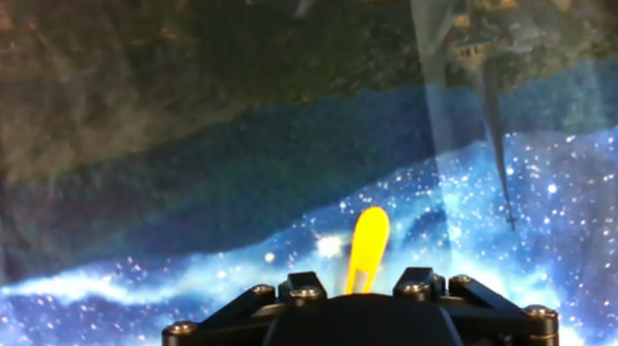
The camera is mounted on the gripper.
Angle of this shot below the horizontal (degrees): 87°
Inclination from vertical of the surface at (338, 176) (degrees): 90°
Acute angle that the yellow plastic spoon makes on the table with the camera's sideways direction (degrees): 81°
